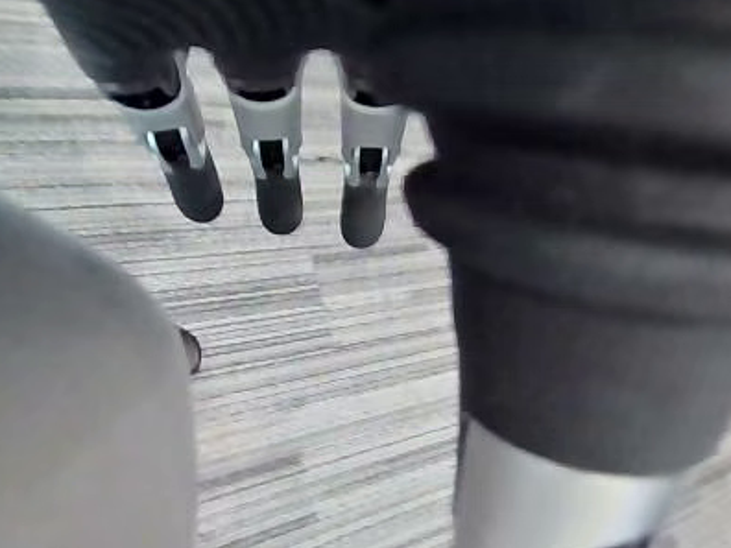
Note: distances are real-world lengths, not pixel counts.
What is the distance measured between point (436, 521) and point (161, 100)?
2.561 ft

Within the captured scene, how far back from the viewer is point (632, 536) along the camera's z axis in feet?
0.217

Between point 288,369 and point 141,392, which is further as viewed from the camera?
point 288,369

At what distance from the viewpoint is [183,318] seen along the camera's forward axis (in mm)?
589

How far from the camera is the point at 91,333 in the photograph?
0.347 ft

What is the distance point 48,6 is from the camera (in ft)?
0.256

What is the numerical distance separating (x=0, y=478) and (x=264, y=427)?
0.556 m

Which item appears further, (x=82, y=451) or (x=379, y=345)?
(x=379, y=345)

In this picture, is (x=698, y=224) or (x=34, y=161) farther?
(x=34, y=161)

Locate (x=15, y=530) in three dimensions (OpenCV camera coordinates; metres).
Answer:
(-0.060, 0.044, 0.087)

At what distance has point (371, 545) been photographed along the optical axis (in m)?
0.685

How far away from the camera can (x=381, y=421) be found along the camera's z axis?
74.9 cm

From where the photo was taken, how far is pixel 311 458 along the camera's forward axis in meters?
0.655

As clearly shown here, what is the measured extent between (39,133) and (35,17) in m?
0.117

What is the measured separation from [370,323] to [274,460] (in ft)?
0.792

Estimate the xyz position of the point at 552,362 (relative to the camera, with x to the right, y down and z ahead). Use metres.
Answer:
(0.019, 0.009, 0.057)

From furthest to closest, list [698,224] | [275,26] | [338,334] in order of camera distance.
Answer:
[338,334], [275,26], [698,224]

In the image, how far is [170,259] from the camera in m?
0.597

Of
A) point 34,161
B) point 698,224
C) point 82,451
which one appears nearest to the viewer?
point 698,224

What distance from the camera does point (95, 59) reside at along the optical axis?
0.088 metres

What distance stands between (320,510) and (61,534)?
60.1 cm

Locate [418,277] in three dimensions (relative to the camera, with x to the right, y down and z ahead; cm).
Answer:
(7.9, 0.9, 87.2)

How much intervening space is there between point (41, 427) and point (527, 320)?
8.6 cm
